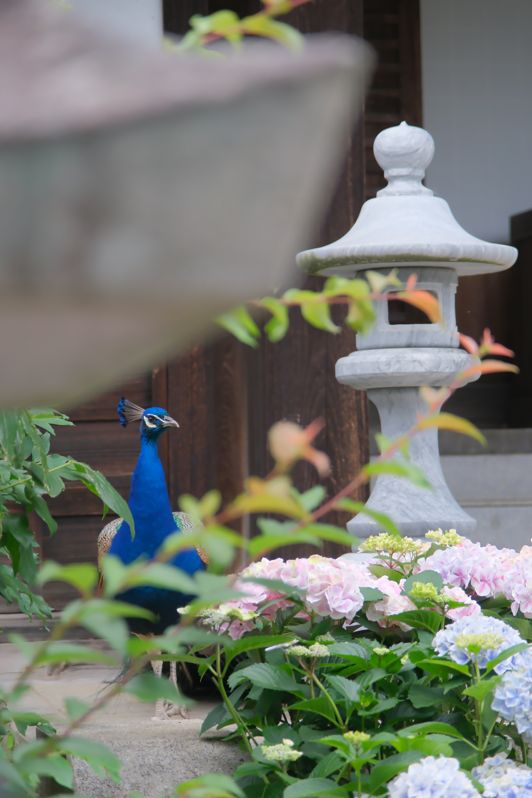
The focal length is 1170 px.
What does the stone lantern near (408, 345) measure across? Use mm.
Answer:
525 mm.
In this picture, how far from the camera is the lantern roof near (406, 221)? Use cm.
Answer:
292.4 cm.
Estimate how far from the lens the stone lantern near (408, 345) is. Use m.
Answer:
2.963 m.
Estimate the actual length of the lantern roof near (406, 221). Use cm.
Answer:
54.8 cm.
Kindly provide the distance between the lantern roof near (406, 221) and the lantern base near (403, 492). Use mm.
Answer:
678 mm.
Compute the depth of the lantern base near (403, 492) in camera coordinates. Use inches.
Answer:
114.5 in.
